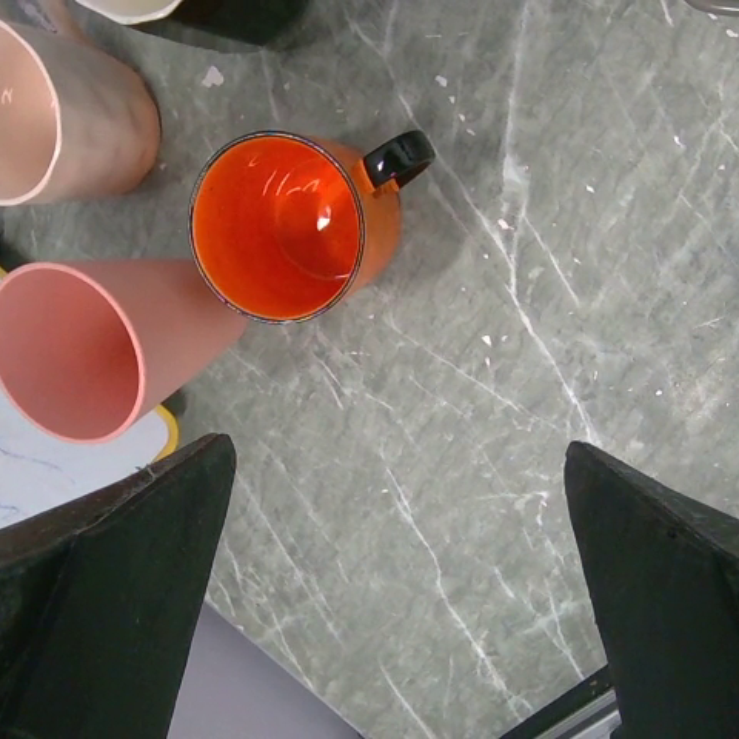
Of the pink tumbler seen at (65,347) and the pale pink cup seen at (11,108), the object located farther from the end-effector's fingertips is the pale pink cup.
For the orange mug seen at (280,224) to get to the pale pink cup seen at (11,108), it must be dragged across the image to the left.
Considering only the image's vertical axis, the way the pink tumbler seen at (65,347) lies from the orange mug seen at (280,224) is down.
